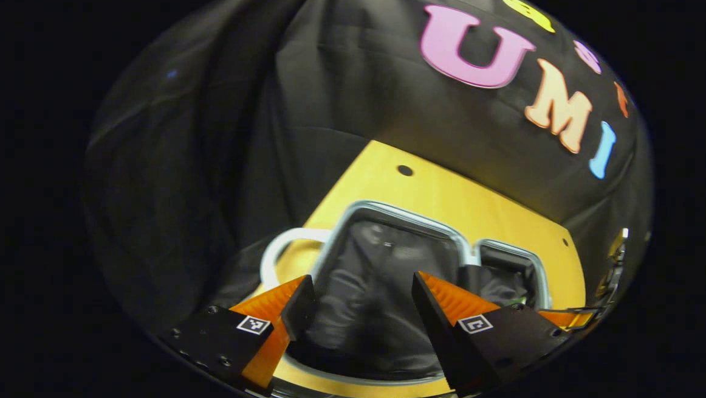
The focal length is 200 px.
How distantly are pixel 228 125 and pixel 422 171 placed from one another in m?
0.616

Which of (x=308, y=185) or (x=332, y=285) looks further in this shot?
(x=308, y=185)

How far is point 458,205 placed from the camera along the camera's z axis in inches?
19.20

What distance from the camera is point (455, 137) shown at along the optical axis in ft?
1.744

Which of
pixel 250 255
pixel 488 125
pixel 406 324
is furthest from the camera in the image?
pixel 250 255

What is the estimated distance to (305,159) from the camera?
743mm

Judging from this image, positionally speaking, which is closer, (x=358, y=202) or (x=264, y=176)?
(x=358, y=202)

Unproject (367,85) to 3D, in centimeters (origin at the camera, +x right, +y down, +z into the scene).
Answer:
(3.9, -39.4, 50.2)

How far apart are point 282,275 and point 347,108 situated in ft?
1.892

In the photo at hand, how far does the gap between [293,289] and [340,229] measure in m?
0.173

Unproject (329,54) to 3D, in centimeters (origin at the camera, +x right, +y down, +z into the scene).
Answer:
(-8.4, -50.6, 44.1)

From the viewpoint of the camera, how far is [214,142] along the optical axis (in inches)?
16.82

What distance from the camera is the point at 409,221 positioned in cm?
31.2

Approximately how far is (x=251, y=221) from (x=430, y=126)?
0.787 m

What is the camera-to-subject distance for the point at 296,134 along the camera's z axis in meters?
0.660

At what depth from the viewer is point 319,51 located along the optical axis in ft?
1.423

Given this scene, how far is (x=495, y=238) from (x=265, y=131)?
0.808 metres

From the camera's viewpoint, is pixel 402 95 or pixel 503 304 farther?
pixel 402 95

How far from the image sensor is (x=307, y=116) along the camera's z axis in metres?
0.610

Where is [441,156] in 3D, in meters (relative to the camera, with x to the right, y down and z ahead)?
(0.303, -0.165, 0.605)

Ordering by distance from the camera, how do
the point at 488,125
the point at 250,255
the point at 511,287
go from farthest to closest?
the point at 250,255, the point at 488,125, the point at 511,287

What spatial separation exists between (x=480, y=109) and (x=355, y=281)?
0.597 metres

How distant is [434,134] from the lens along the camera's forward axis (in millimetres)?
556
